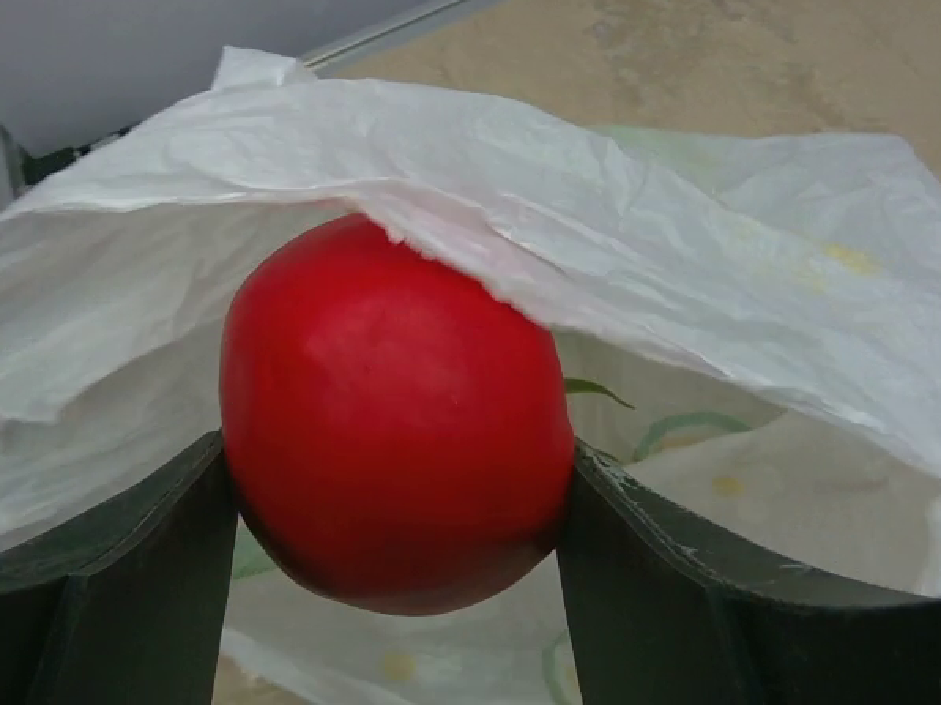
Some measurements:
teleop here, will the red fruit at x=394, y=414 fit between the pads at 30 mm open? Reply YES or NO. NO
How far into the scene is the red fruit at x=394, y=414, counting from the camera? The red fruit at x=394, y=414 lies at roughly 107 mm from the camera.
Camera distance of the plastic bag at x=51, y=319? The z-distance from the camera to the plastic bag at x=51, y=319 is 156 mm.
